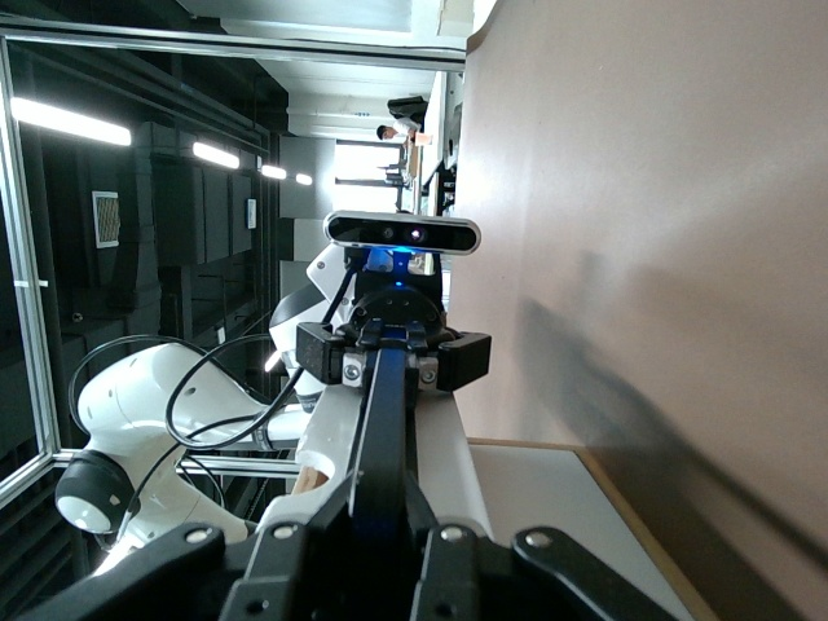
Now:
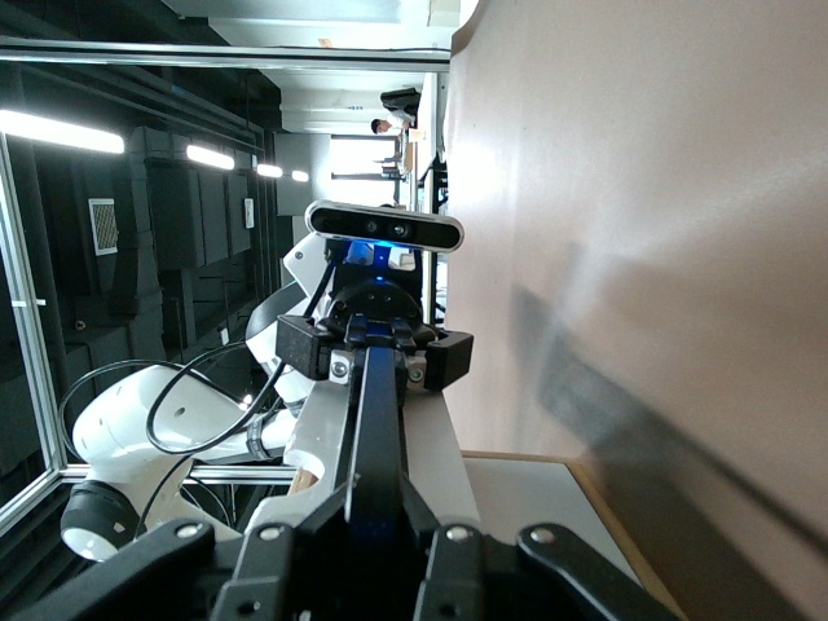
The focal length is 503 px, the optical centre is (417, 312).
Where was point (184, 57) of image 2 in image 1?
[193, 45]
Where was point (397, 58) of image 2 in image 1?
[409, 56]
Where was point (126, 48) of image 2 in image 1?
[141, 33]
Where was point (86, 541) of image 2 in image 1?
[80, 510]
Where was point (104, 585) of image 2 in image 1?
on the gripper
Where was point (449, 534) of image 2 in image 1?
on the gripper
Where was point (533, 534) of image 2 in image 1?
on the gripper
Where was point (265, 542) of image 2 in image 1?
on the gripper
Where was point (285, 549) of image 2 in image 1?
on the gripper
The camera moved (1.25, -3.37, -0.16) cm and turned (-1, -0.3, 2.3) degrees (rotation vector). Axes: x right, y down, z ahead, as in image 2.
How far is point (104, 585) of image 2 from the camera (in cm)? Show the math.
Match in image 1: it moves with the camera, so can't triangulate
Estimated depth ≈ 9.6 cm
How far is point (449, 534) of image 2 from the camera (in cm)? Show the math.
Match in image 1: it moves with the camera, so can't triangulate
Estimated depth ≈ 11.1 cm
